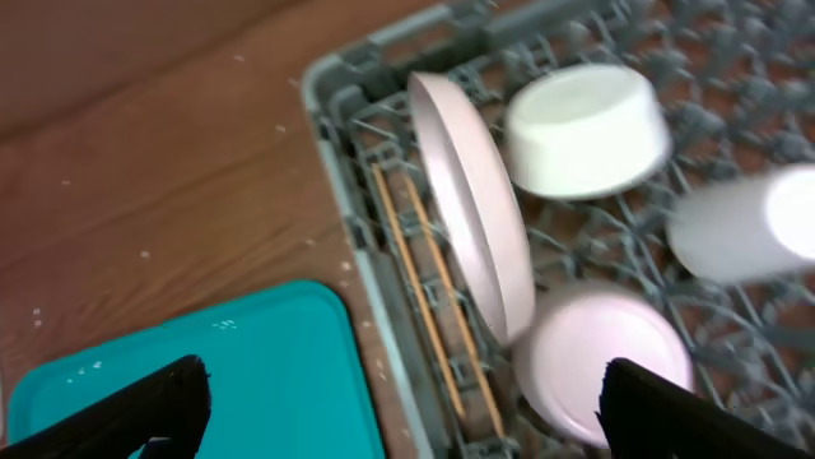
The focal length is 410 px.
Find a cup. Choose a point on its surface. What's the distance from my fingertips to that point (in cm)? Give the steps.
Where the fingertips would meet: at (403, 379), depth ~ 9.5 cm
Cup: at (750, 223), depth ~ 24.8 cm
Forward = object depth - fingertip depth = 24.8 - 9.5 = 15.3 cm
Right of the fingertips ~ 21.1 cm
Down from the fingertips ~ -3.7 cm
Straight-line distance = sqrt(forward**2 + right**2 + down**2) = sqrt(15.3**2 + 21.1**2 + (-3.7)**2) = 26.3 cm
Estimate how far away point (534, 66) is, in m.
0.395
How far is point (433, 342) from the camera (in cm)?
36.8
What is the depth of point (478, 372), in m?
0.356
